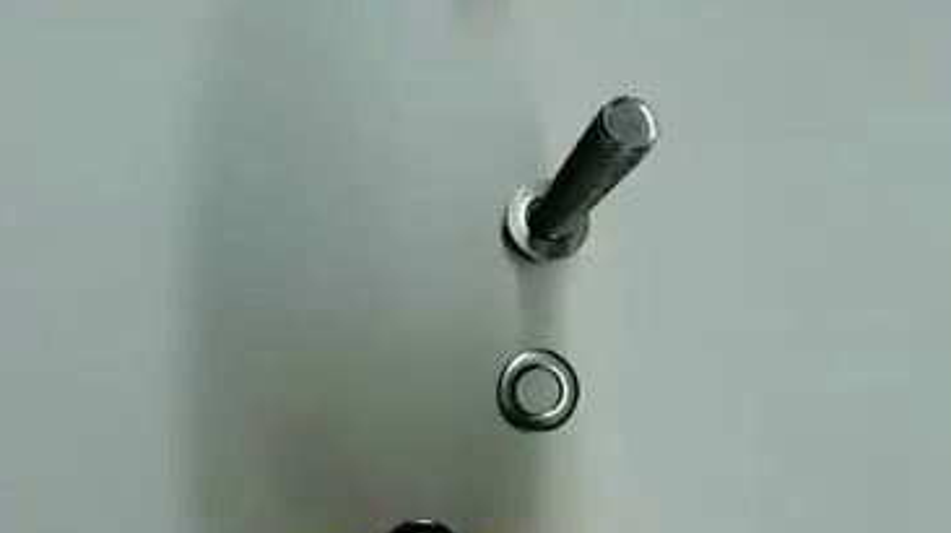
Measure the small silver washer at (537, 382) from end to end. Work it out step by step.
Real size ≈ 1.9 cm
Edge pixels: (537, 349), (537, 430)
Apparent size = 430 − 349 = 81 px
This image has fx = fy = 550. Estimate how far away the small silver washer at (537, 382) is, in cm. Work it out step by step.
Depth = focal length × real size ÷ apparent size = 550 × 1.9 ÷ 81 = 12.9 cm
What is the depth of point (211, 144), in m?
0.136
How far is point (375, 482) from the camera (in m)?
0.124
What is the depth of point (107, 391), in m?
0.129
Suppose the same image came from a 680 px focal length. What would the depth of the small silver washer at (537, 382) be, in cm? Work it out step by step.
Depth = focal length × real size ÷ apparent size = 680 × 1.9 ÷ 81 = 16.0 cm
